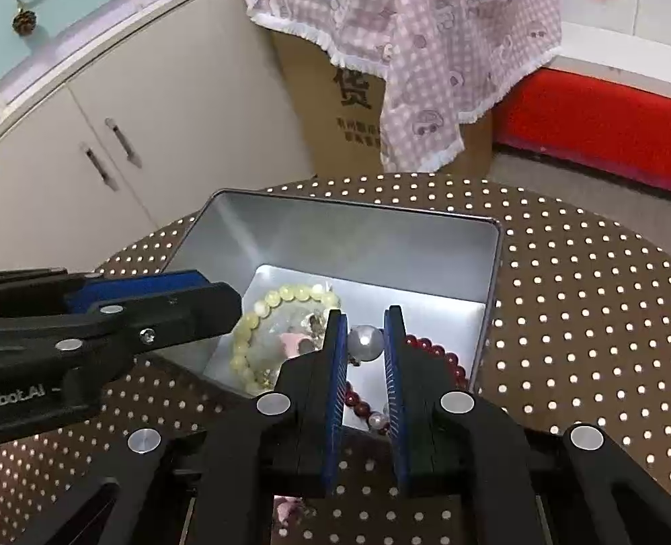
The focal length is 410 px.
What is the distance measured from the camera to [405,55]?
0.62 metres

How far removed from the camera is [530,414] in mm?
168

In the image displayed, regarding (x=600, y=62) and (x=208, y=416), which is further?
(x=600, y=62)

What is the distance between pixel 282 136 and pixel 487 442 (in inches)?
44.19

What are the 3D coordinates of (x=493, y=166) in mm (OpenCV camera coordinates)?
(510, -336, 1241)

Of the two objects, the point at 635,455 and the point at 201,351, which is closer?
the point at 635,455

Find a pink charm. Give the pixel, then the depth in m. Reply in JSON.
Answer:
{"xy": [289, 508], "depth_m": 0.165}

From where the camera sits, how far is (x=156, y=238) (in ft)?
1.00

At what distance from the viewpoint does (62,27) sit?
0.59 m

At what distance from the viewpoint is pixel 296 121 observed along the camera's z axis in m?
1.11

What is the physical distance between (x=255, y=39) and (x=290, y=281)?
2.832ft

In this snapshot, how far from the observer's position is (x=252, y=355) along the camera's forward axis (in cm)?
22.0

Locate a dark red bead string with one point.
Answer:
(452, 359)

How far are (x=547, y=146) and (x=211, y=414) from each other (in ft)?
4.02

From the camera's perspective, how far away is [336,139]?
106.9 cm

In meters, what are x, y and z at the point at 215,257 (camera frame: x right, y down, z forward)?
(-0.064, -0.007, 0.215)

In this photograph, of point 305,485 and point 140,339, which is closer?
point 305,485

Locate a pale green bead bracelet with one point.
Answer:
(245, 340)

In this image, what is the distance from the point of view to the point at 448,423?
0.246 ft

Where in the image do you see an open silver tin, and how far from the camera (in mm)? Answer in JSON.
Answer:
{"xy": [370, 242], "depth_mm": 197}

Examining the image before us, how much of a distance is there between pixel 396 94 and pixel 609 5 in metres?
0.94

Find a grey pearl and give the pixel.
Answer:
(366, 343)
